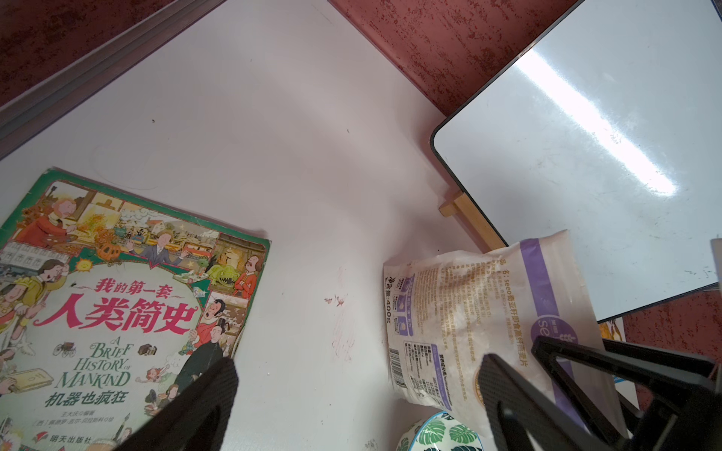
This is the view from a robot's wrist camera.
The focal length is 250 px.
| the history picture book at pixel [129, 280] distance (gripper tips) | 23 cm |
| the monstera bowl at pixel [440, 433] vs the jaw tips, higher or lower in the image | Lower |
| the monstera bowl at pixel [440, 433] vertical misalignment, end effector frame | Down 25 cm |
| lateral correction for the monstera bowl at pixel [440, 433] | Right |
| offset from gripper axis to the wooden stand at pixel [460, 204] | Right 16 cm, then down 6 cm |
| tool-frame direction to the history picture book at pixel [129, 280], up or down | Down |
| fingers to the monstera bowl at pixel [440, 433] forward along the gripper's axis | 10 cm |
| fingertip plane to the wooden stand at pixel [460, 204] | 30 cm |
